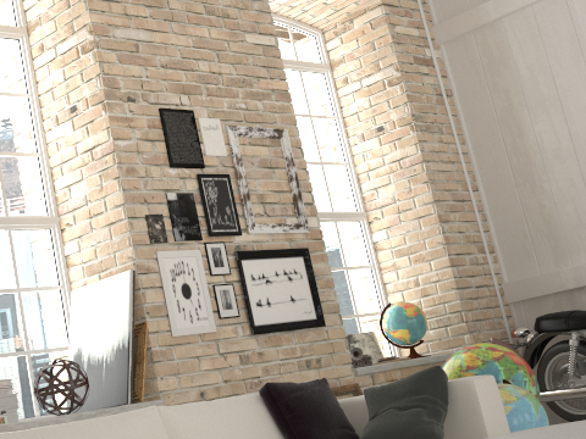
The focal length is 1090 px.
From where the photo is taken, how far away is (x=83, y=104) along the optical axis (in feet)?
21.9

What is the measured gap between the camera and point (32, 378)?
644cm

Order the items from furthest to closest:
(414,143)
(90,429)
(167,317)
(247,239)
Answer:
(414,143)
(247,239)
(167,317)
(90,429)

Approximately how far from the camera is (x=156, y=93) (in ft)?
22.5

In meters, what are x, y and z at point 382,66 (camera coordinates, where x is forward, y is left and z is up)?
(9.12, -0.72, 1.26)

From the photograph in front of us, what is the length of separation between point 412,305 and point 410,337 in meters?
0.24

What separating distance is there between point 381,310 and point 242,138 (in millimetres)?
2418

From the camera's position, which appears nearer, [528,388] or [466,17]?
[528,388]

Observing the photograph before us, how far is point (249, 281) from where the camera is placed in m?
7.04

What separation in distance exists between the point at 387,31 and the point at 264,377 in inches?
136

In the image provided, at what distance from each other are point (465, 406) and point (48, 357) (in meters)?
2.82

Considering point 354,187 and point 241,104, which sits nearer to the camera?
point 241,104

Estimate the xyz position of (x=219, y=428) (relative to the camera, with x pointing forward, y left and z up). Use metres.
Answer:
(4.67, 0.32, -0.88)

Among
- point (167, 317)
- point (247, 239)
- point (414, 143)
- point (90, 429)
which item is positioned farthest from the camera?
point (414, 143)

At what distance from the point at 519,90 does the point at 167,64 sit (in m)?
3.36

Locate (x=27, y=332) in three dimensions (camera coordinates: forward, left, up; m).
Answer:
(6.50, 1.60, -0.69)

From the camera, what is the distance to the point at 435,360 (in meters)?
8.22

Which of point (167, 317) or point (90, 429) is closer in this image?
point (90, 429)

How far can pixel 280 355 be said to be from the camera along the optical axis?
7072 mm

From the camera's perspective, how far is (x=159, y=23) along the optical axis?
7.06m

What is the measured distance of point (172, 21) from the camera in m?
7.17

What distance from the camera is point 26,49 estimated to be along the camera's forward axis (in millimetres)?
7009

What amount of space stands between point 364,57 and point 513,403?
12.6ft
